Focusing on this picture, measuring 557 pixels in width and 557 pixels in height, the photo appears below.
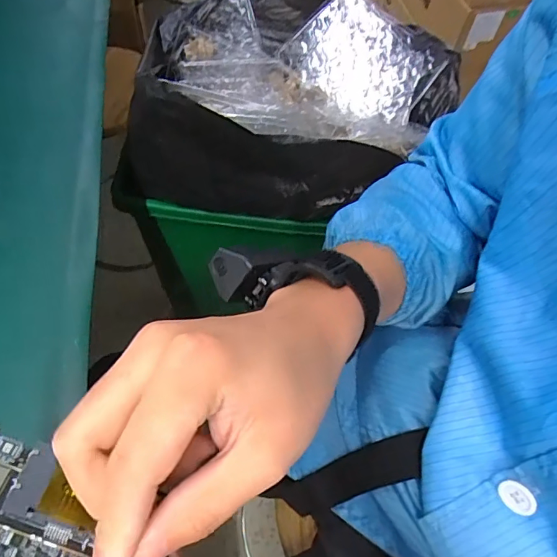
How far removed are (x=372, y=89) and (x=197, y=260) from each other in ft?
1.239

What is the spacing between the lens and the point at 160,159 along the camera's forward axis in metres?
0.512

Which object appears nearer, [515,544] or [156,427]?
[156,427]

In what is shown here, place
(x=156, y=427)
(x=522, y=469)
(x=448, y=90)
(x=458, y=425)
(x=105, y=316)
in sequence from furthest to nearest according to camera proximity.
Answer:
(x=105, y=316), (x=448, y=90), (x=458, y=425), (x=522, y=469), (x=156, y=427)

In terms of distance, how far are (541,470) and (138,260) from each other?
112.0 centimetres

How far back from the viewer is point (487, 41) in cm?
149.3

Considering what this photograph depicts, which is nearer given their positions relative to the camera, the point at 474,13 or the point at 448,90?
the point at 448,90

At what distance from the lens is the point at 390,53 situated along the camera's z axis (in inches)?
28.00

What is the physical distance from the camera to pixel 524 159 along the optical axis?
0.905ft

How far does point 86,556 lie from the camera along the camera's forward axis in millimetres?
172

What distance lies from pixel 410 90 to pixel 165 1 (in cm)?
128.0

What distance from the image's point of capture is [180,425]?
0.164m

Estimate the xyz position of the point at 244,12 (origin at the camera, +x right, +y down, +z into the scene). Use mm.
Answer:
(-60, -431, 721)

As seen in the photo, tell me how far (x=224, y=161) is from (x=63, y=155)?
0.557 ft

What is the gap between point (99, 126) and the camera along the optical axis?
0.442 metres

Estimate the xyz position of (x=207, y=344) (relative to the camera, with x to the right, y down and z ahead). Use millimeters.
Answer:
(-28, 25, 171)

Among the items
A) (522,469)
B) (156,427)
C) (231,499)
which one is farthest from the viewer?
(522,469)

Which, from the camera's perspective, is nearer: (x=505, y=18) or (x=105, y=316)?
(x=105, y=316)

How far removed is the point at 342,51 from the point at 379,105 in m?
0.103

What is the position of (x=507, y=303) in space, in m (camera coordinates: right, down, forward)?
(0.141, 0.016, 0.317)

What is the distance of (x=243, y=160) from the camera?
477 millimetres

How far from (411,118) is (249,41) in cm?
28.2

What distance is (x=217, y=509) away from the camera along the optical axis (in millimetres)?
177
